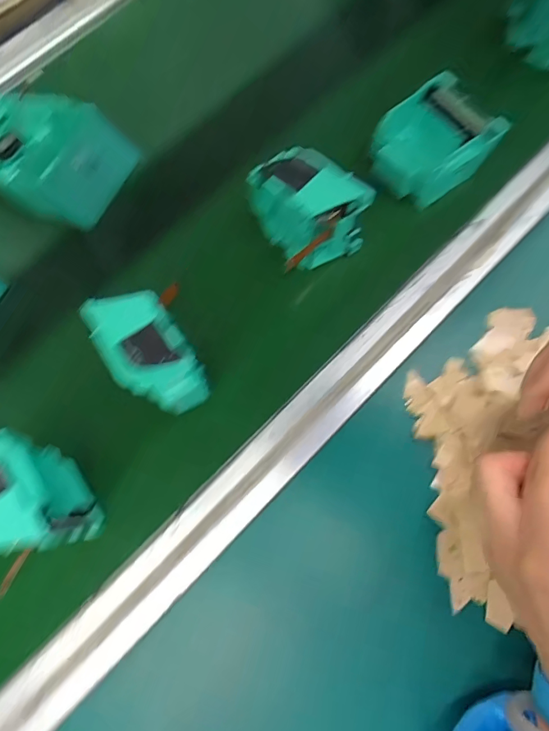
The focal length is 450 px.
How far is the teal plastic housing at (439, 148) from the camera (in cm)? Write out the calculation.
Edge pixels: (458, 79), (375, 176)
True size ≈ 10.2 cm
Size in pixels = sqrt((458 - 375)^2 + (176 - 79)^2) = 128 px
Depth = focal length * true size / size in pixels = 450 * 10.2 / 128 = 35.9 cm
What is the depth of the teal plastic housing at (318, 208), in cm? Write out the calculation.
Edge pixels: (248, 198), (375, 198)
True size ≈ 9.5 cm
Size in pixels = 375 - 248 = 127 px
Depth = focal length * true size / size in pixels = 450 * 9.5 / 127 = 33.7 cm
